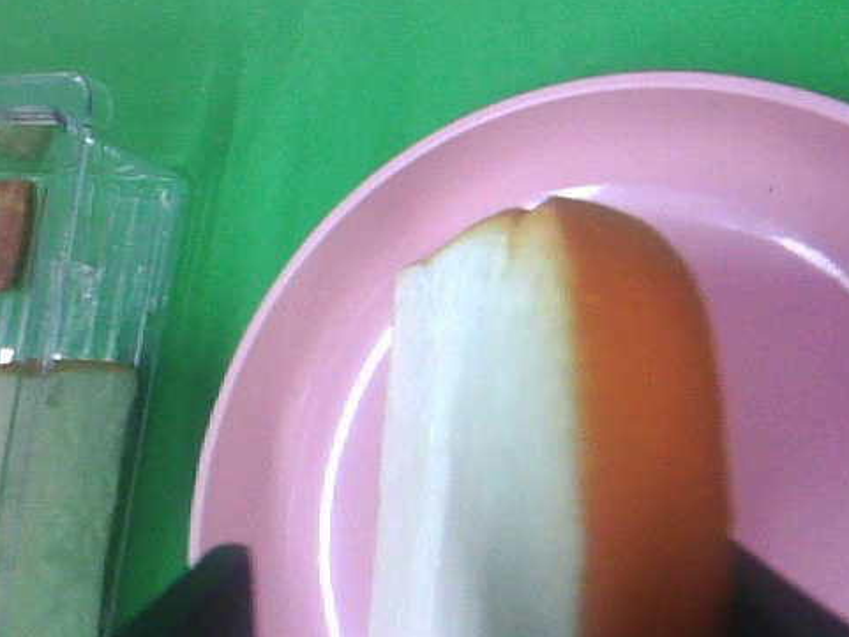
Does the end effector have to travel left to line up with the plate located at <846, 249>?
Answer:
Nope
how far do I still have to push forward to be even with the plate located at <846, 249>
Answer:
It's 7.1cm.
